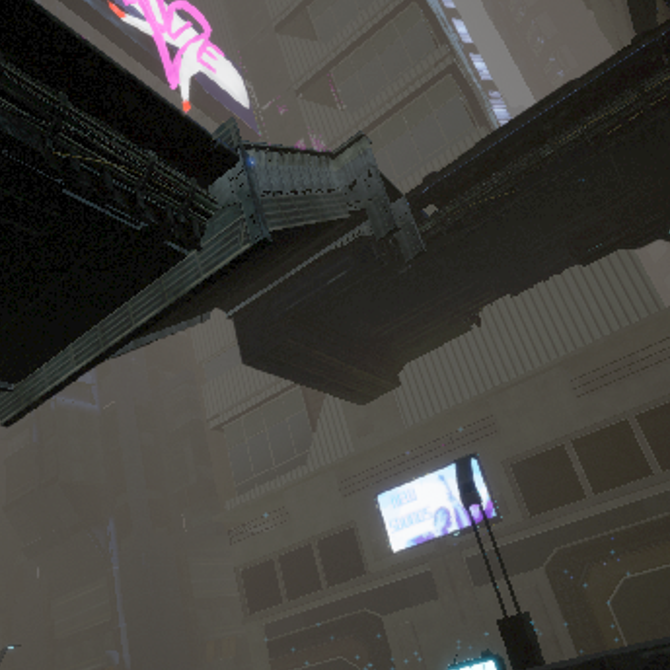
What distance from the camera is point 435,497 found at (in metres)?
27.6

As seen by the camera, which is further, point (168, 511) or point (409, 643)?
point (168, 511)

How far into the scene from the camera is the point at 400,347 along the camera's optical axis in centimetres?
1899

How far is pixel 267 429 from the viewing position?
115 feet

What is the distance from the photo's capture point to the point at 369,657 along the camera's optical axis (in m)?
27.3

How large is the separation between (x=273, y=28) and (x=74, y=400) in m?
28.2

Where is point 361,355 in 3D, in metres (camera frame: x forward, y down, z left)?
(18.30, 0.68, -0.74)

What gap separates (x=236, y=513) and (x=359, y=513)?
7.99 meters

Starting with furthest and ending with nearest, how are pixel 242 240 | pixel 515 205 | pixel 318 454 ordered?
1. pixel 318 454
2. pixel 515 205
3. pixel 242 240

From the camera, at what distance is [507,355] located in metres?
28.0

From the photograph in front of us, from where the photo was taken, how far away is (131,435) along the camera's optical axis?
40.9 metres

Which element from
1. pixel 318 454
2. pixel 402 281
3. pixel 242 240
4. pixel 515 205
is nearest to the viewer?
pixel 242 240

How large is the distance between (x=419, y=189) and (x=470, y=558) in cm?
1757

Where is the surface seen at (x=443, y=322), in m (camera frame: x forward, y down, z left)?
(18.27, -0.28, -3.10)

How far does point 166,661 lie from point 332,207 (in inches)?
1253

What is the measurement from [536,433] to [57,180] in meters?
23.4

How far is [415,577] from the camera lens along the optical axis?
89.5ft

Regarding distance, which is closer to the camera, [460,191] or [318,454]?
[460,191]

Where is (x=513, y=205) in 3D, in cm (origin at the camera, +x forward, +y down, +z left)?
(1434, -280, -393)

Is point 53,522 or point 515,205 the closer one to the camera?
point 515,205

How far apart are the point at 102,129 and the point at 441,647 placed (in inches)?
1006

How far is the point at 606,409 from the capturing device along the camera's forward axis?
24958 millimetres

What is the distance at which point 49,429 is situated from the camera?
1554 inches
